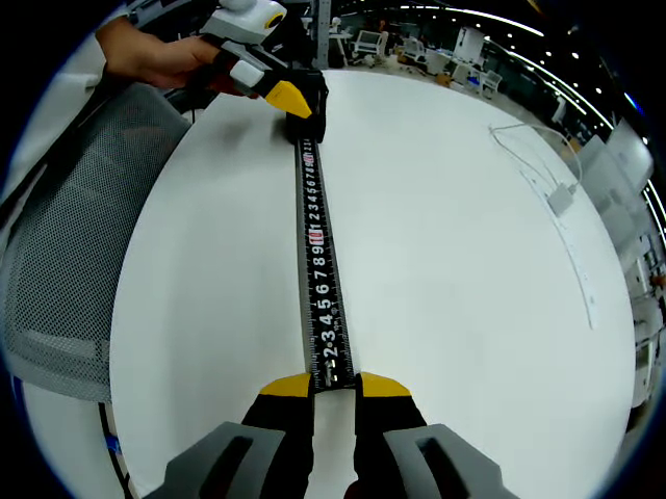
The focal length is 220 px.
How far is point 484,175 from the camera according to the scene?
0.751 ft

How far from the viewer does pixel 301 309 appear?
138 mm

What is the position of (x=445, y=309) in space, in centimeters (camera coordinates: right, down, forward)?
(8.0, 3.3, 14.5)

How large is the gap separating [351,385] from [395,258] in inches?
3.75

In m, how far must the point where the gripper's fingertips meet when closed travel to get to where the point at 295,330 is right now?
0.037

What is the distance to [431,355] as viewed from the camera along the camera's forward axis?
13.0cm

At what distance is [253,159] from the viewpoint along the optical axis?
20.1 centimetres

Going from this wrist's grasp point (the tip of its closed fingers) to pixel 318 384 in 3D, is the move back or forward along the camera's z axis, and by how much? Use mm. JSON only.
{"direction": "back", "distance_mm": 22}

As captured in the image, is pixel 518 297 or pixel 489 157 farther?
pixel 489 157

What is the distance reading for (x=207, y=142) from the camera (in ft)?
0.718

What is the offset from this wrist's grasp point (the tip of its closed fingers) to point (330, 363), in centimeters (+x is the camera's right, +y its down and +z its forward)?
(-0.7, -0.9, -1.5)

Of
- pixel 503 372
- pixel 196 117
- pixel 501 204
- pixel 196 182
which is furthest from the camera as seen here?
pixel 196 117

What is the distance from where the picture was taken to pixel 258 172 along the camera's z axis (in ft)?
0.632

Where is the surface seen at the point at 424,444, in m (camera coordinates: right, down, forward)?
(0.026, 0.053, 0.045)

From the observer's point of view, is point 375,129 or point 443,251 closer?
point 443,251

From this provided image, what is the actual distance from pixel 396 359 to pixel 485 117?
59.1 centimetres

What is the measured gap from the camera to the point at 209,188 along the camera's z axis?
0.593 feet

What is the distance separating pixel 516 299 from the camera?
0.499 feet

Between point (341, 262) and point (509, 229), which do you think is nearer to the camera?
point (341, 262)

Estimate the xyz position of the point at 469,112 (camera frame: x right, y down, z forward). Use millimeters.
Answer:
(313, -355, 352)

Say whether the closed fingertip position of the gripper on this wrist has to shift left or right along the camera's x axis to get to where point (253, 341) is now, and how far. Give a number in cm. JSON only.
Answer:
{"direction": "left", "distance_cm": 5.6}

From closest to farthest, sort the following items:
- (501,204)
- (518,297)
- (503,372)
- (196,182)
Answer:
(503,372)
(518,297)
(196,182)
(501,204)

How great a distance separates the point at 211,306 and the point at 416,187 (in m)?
0.206

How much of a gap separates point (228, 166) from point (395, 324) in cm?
21.6

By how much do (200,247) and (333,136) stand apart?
0.188 metres

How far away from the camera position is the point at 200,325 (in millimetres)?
126

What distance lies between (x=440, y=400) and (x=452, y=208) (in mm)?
171
